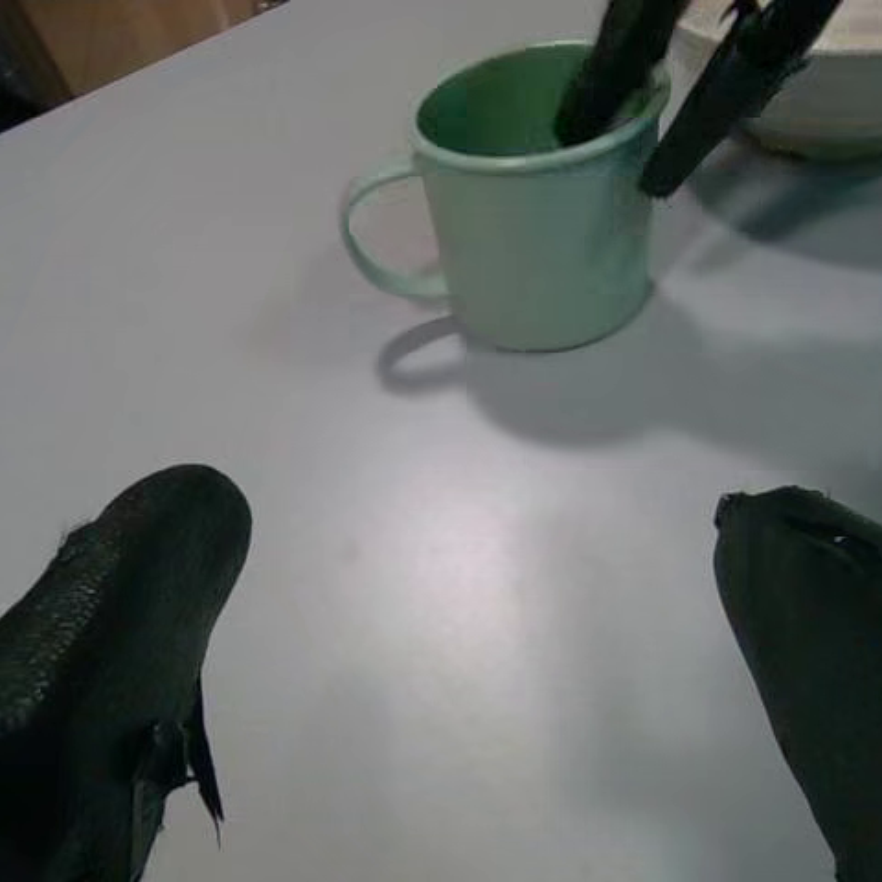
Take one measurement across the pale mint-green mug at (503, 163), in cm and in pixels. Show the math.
Real size ≈ 10.3 cm
Edges: (486, 341), (514, 52)
Apparent size = √((514 - 486)² + (341 - 52)²) = 290 px
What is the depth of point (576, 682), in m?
0.215
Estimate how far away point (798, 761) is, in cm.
8.4
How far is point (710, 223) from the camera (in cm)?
31.6
